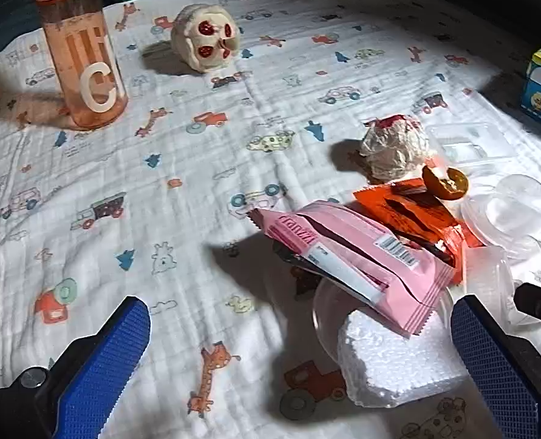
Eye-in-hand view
What's the camera's distance to the spot at pixel (491, 185)?
Approximately 30.9 cm
Can you tell how far the spot at pixel (246, 154) is from the camera?
Approximately 34.7 cm
Length of the straight line joining the spot at pixel (246, 154) and the spot at pixel (252, 410)?
Approximately 22.6 cm
is the spot at pixel (161, 68) more distant from the lens than the spot at pixel (155, 344)
Yes
